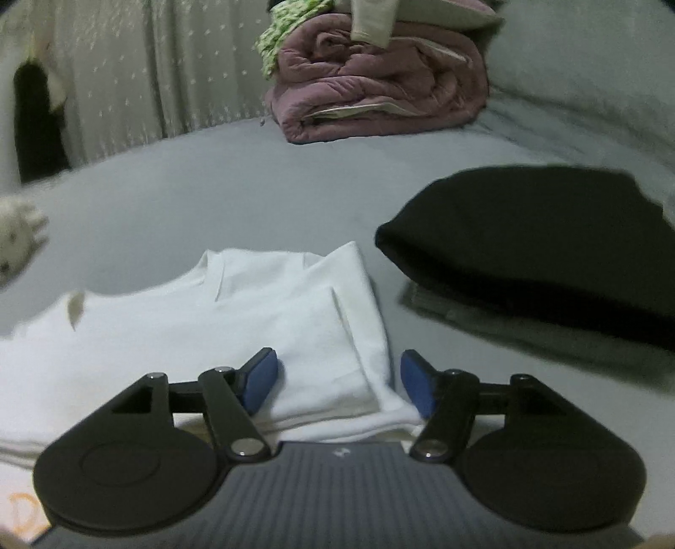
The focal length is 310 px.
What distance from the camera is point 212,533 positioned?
33 millimetres

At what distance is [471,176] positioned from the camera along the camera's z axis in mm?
214

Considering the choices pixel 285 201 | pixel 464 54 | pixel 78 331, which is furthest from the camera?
pixel 464 54

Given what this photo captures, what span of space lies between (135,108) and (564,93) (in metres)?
2.258

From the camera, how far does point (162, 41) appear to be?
53.06 inches

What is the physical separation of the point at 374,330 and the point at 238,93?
211.9 cm

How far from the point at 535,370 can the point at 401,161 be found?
0.366m

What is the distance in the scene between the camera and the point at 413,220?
0.567 ft

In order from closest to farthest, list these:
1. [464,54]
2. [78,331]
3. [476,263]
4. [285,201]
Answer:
1. [476,263]
2. [78,331]
3. [285,201]
4. [464,54]

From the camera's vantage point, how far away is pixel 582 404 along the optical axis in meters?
0.114

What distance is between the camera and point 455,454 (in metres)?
0.054

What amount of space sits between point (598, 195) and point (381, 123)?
0.532m

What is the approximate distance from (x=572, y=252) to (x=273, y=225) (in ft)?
0.807

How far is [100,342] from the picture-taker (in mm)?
168

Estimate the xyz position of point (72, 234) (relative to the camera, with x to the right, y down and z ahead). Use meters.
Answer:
(-0.408, -0.064, 0.353)

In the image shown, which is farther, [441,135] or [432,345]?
[441,135]

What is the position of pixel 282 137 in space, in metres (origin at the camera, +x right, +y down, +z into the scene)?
(-0.126, -0.314, 0.667)

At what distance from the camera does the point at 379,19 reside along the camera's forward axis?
0.452 m

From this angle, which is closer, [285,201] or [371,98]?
[285,201]

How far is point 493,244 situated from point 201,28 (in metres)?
2.230

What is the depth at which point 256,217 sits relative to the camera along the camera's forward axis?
30.9 cm

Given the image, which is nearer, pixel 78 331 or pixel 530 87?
pixel 78 331

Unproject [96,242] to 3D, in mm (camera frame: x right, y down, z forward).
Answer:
(-309, -43, 313)
